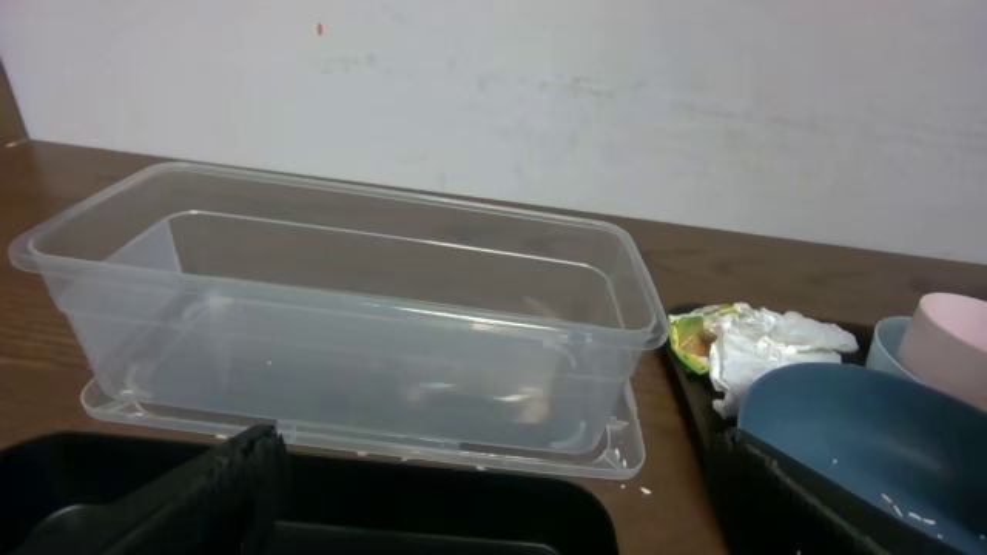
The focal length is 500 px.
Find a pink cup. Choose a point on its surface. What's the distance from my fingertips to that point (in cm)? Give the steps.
Where the fingertips would meet: pixel (492, 456), depth ≈ 9.5 cm
Pink cup: pixel (944, 341), depth ≈ 31.4 cm
Forward = object depth - fingertip depth = 31.4 - 9.5 = 21.9 cm
Right of the fingertips ≈ 28.5 cm
Down from the fingertips ≈ 0.6 cm
Total distance = sqrt(forward^2 + right^2 + down^2) = sqrt(21.9^2 + 28.5^2 + 0.6^2) = 35.9 cm
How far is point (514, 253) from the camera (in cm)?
35.8
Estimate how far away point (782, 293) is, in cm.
50.9
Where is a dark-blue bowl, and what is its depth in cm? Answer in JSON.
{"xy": [872, 429], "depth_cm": 32.5}
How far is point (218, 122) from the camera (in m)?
0.565
